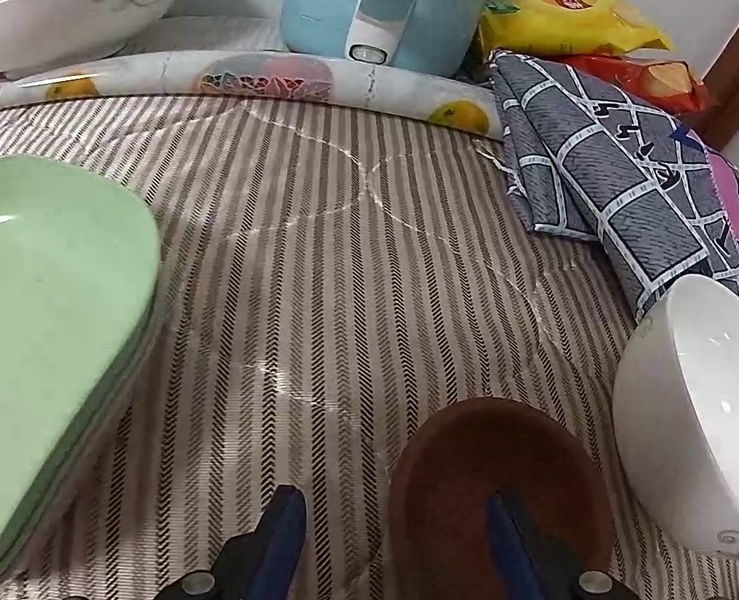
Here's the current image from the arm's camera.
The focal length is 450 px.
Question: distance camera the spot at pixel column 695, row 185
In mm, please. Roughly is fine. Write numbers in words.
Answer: two hundred fifty-six millimetres

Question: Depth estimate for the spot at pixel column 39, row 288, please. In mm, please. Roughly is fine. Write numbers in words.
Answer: one hundred twelve millimetres

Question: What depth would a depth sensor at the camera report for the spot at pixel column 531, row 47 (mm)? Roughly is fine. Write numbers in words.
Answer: three hundred eleven millimetres

